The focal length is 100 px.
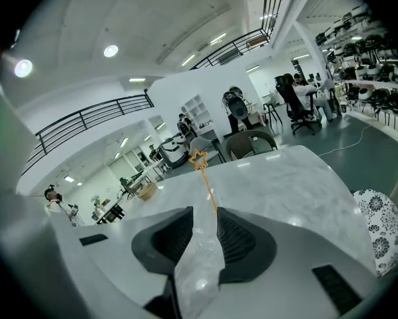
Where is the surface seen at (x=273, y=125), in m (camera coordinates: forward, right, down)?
(2.384, 2.116, -0.957)

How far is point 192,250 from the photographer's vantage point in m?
0.225

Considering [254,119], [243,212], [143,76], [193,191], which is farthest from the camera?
[143,76]

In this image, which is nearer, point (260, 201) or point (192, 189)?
point (260, 201)

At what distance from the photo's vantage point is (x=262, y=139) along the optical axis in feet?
7.094

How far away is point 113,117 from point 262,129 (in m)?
5.137

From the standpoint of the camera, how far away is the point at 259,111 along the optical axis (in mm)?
2557

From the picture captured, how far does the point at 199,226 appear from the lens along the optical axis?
291 mm

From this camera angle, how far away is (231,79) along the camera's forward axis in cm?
259.7

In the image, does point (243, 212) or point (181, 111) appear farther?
point (181, 111)

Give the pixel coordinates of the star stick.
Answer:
(206, 180)

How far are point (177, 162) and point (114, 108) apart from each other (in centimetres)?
334.8

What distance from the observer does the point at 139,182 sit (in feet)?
10.065

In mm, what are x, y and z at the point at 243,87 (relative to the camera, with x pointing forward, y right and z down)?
(2581, 1397, -2293)

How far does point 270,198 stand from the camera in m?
0.236

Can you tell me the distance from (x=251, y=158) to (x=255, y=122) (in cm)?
315.9

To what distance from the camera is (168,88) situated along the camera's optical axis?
3478 mm

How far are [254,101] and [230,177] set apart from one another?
3.346 meters
